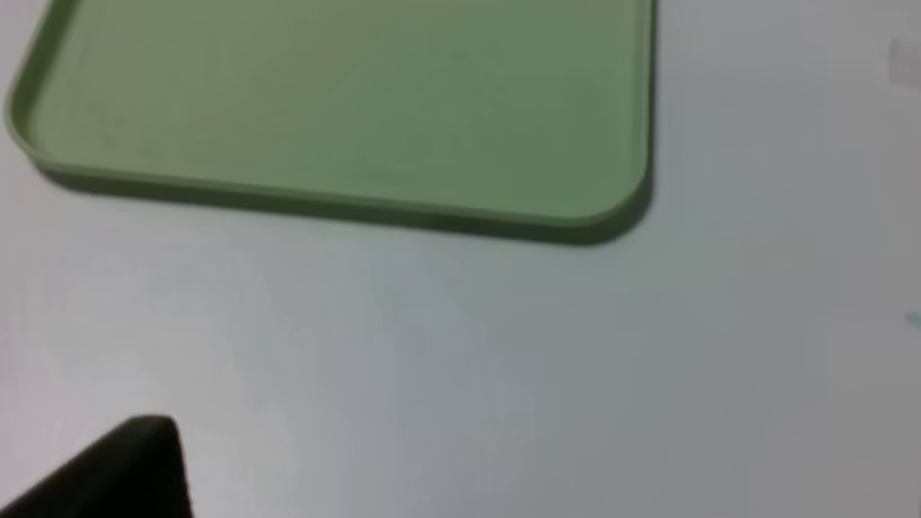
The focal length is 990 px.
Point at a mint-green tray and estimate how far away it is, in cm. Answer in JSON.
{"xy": [377, 27], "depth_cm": 45.3}
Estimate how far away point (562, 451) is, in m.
0.360
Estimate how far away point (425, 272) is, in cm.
39.3
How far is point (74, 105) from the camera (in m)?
0.420
